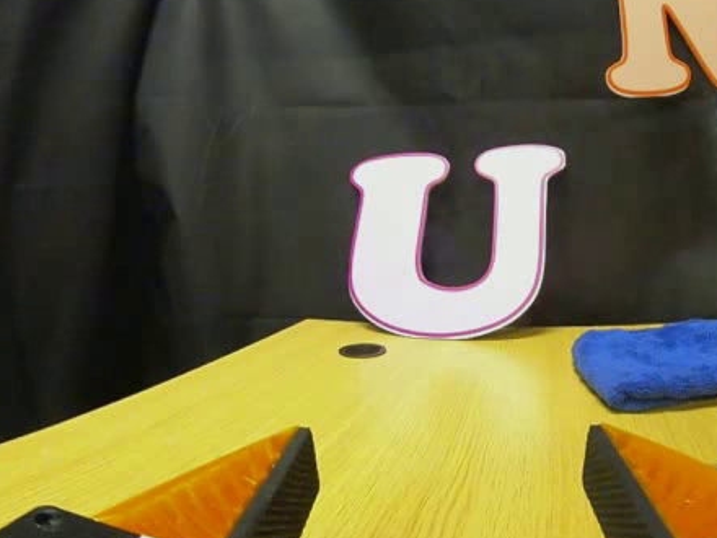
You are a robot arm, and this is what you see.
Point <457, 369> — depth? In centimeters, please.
~59.5 centimeters
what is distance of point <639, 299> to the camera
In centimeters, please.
~75.7 centimeters
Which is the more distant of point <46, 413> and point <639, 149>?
point <46, 413>
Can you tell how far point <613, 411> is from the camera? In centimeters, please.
~41.7 centimeters
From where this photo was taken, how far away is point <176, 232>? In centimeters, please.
~99.0 centimeters
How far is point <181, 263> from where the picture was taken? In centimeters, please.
~100.1 centimeters
